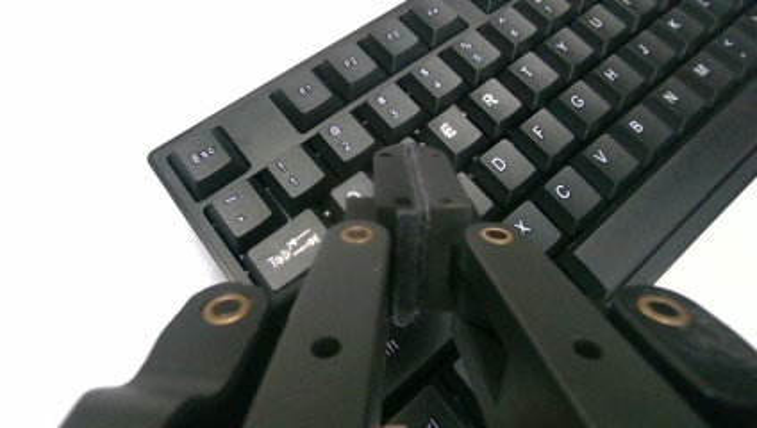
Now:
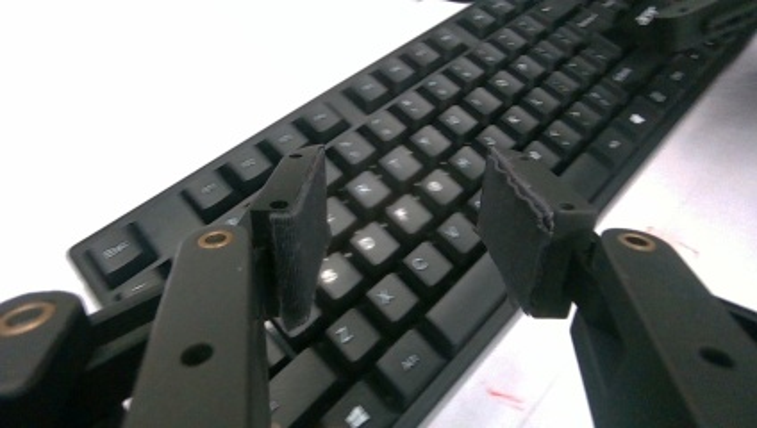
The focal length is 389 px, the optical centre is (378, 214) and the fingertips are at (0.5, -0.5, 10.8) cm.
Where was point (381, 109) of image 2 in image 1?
[505, 6]
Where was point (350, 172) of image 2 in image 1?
[474, 79]
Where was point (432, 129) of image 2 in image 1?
[570, 32]
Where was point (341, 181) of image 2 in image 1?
[463, 89]
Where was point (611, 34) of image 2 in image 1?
out of view
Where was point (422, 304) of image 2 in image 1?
[565, 240]
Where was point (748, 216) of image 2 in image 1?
out of view
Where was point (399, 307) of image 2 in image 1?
[539, 241]
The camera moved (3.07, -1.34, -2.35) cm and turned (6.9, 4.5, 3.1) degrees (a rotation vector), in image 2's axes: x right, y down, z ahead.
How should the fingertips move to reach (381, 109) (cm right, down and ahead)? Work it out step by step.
Match in image 1: (505, 6)
Lens distortion: small
Without the rotation = (505, 6) rotated by (-6.9, -4.5, -3.1) degrees = (457, 61)
Parallax in x = 457 - 381 = 76 px
Pixels from centre = 457 - 378 = 79 px
Depth = (focal length * move right - pixels from centre * move ahead) / parallax = (389 * 3.07 - 79 * (-2.35)) / 76 = (1194.23 - (-185.65)) / 76 = 1379.88 / 76 = 18.2 cm
Right of the camera = (x - centre x) * depth / focal length = (381 - 378) * 18.2 / 389 = 0.1 cm
Down from the camera = (y - centre y) * depth / focal length = (109 - 214) * 18.2 / 389 = -4.9 cm
Offset = (right, down, depth) - fingertips = (0.1, -4.9, 18.2) - (0.5, -0.5, 10.8) = (-0.4, -4.4, 7.4) cm
If I closed now, would that point be between the fingertips? no
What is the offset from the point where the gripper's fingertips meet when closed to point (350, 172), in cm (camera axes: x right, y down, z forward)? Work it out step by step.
Match in image 1: (474, 79)
Lens distortion: small
Without the rotation = (474, 79) rotated by (-6.9, -4.5, -3.1) degrees = (434, 127)
Parallax in x = 434 - 350 = 84 px
Pixels from centre = 434 - 378 = 56 px
Depth = (focal length * move right - pixels from centre * move ahead) / parallax = (389 * 3.07 - 56 * (-2.35)) / 84 = (1194.23 - (-131.6)) / 84 = 1325.83 / 84 = 15.8 cm
Right of the camera = (x - centre x) * depth / focal length = (350 - 378) * 15.8 / 389 = -1.1 cm
Down from the camera = (y - centre y) * depth / focal length = (172 - 214) * 15.8 / 389 = -1.7 cm
Offset = (right, down, depth) - fingertips = (-1.1, -1.7, 15.8) - (0.5, -0.5, 10.8) = (-1.6, -1.2, 5.0) cm
If I closed now, would that point be between the fingertips? no
